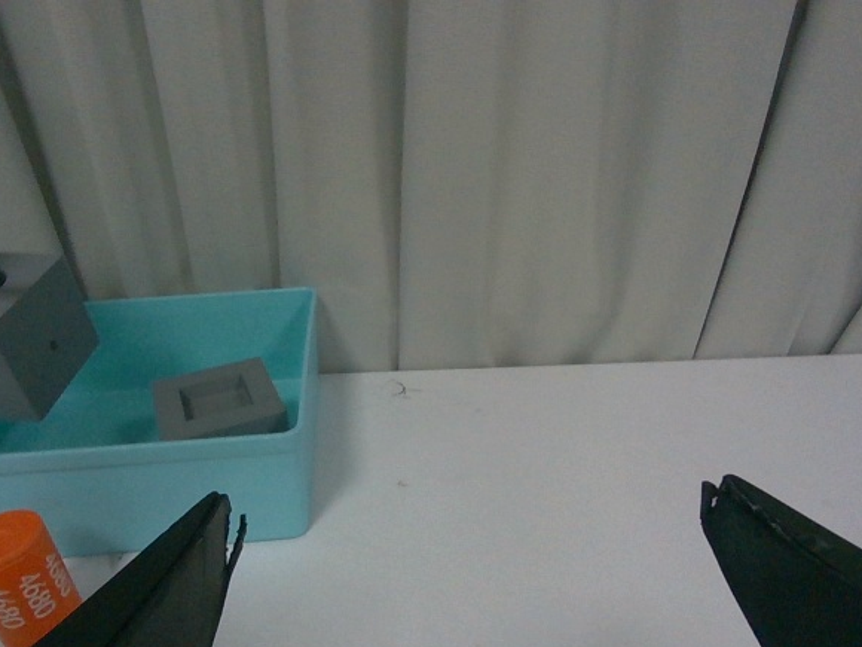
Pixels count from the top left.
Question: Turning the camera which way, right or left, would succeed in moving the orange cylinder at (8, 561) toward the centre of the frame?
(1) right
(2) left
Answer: 2

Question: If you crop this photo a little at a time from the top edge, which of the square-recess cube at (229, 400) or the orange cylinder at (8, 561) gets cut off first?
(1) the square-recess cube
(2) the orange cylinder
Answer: 1

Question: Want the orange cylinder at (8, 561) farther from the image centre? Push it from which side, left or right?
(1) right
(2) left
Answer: 1

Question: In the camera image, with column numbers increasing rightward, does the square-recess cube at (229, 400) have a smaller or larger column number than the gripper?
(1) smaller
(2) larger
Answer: 1

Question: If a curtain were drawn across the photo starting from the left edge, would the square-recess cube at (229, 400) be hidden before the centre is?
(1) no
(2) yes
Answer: 2

